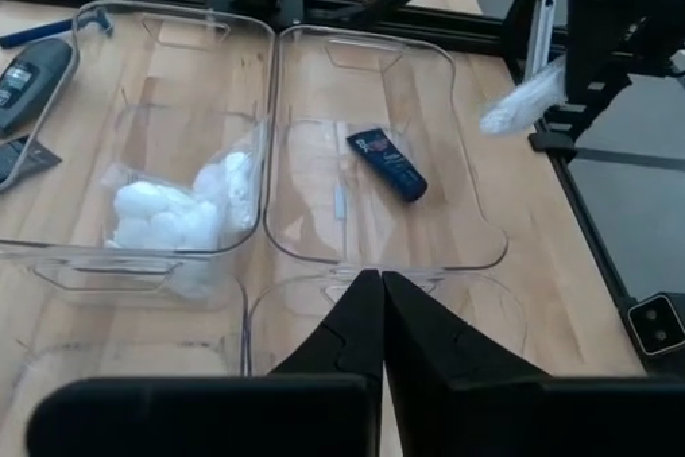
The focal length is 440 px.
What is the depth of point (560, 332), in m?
0.39
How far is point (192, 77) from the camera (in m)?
0.50
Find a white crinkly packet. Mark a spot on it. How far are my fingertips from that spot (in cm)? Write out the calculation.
Where the fingertips would meet: at (382, 294), depth: about 11.0 cm
White crinkly packet: at (521, 100), depth: about 32.7 cm
Ahead = object depth - fingertip depth = 32.7 - 11.0 = 21.7 cm
Right of the fingertips: about 12.5 cm
Down from the fingertips: about -10.8 cm
Total distance = sqrt(ahead^2 + right^2 + down^2) = sqrt(21.7^2 + 12.5^2 + (-10.8)^2) = 27.3 cm
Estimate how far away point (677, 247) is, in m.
1.62
